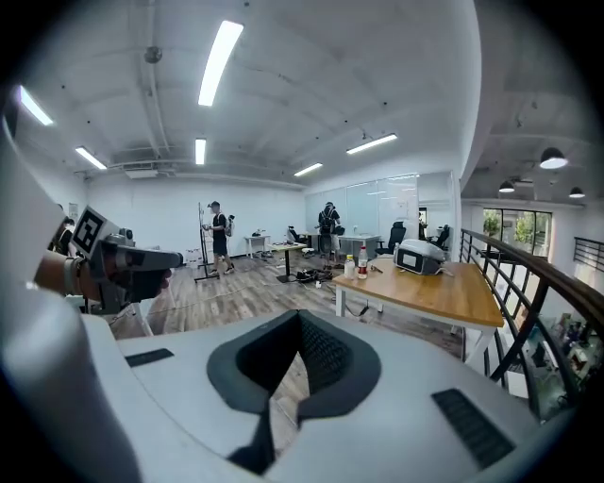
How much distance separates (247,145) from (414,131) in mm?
4936

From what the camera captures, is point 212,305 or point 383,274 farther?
point 212,305

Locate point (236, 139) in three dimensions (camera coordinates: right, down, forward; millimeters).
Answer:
(-1961, -3006, 3513)

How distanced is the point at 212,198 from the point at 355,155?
5065 millimetres

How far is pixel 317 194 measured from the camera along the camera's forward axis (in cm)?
584.1

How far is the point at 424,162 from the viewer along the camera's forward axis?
270.7 cm

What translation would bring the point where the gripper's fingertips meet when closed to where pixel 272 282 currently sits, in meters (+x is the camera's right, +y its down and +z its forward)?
(-0.617, 0.834, 2.758)

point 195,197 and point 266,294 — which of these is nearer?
point 266,294

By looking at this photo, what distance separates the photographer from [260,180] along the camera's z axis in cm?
485.2

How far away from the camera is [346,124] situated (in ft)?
10.345

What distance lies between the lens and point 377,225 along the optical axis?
395.0 centimetres

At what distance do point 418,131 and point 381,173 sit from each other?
1.563 metres

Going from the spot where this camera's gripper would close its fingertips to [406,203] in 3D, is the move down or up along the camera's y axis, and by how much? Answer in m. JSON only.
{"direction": "up", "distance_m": 1.040}

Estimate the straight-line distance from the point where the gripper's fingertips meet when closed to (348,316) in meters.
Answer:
1.890

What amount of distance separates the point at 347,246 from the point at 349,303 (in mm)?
3158

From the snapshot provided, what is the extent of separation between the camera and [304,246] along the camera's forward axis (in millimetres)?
2875

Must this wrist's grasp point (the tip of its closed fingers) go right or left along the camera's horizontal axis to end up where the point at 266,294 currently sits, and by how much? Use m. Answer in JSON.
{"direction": "left", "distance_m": 0.607}

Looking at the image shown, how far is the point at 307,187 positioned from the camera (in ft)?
20.451

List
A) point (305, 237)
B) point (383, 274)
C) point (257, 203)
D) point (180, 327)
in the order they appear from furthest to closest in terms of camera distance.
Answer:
point (305, 237), point (257, 203), point (180, 327), point (383, 274)

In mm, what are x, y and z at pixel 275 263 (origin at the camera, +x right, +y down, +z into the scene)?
(-832, 728, 4284)

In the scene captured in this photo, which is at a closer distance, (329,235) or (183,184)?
(329,235)

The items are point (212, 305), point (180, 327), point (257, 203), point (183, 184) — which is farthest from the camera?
point (257, 203)

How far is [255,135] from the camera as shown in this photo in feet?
11.522

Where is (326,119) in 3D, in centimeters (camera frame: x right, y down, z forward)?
(61.0, -310.3, 300.1)

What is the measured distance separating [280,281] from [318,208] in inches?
151.38

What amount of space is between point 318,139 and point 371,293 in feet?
15.641

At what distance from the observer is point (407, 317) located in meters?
1.424
